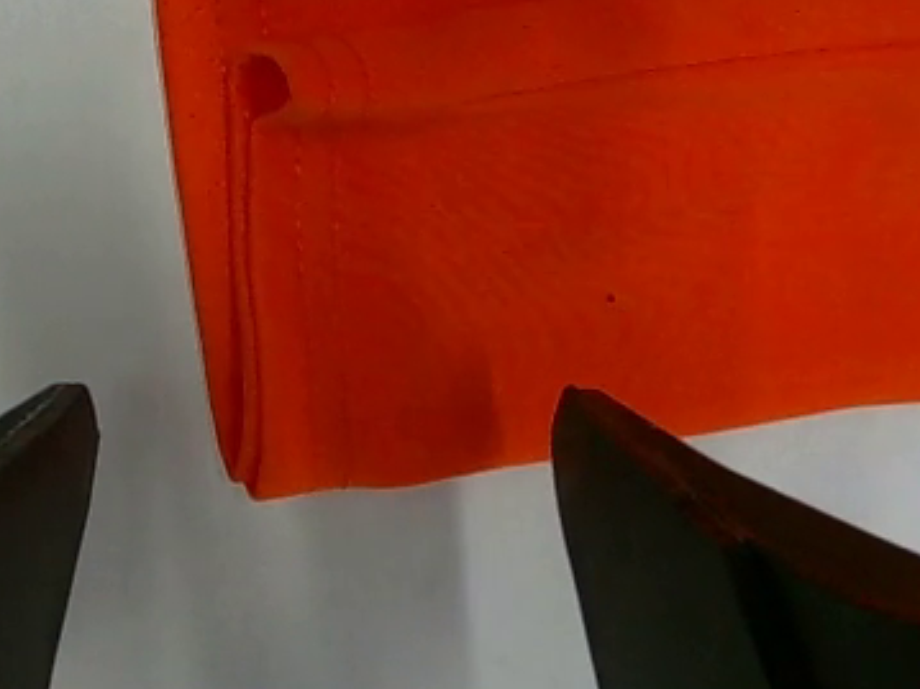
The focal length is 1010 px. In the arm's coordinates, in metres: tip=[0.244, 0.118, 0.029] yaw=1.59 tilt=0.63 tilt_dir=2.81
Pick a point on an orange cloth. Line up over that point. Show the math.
Orange cloth: at (654, 26)
Where the gripper would land: (282, 348)
Error right in the picture ~ 0.064 m
Error up in the picture ~ 0.053 m
Picture right, in the arm's axes = (cos(yaw), sin(yaw)) = (cos(1.59), sin(1.59)) = (-0.019, 1.000)
Picture up, in the arm's axes = (-sin(yaw), cos(yaw)) = (-1.000, -0.019)
Move = error right * picture right + error up * picture up = 0.064 * (-0.019, 1.000) + 0.053 * (-1.000, -0.019) = (-0.054, 0.063) m
Target = tip + move = (0.244, 0.118) + (-0.054, 0.063) = (0.190, 0.181) m
Distance to move = sqrt((-0.054)**2 + 0.063**2) = 0.083 m
Lined up before the move (within 0.02 m)? 0.083 >= 0.02, so no
